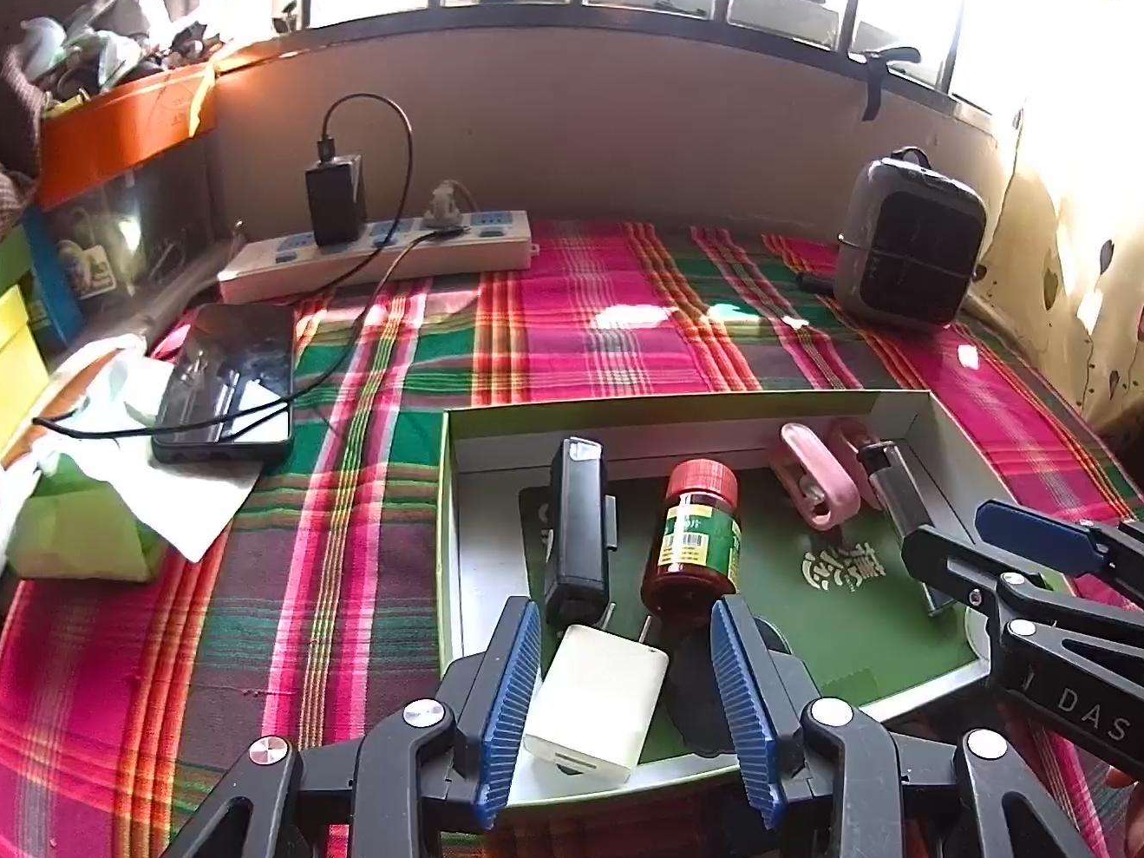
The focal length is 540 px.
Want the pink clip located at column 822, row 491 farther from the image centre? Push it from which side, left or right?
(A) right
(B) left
(B) left
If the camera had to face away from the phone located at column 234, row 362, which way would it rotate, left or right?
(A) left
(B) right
(B) right
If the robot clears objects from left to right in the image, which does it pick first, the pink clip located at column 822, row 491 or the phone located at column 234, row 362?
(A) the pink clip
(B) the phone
(B) the phone
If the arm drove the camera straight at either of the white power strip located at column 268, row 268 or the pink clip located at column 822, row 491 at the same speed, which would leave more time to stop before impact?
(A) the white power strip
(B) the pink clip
(A) the white power strip
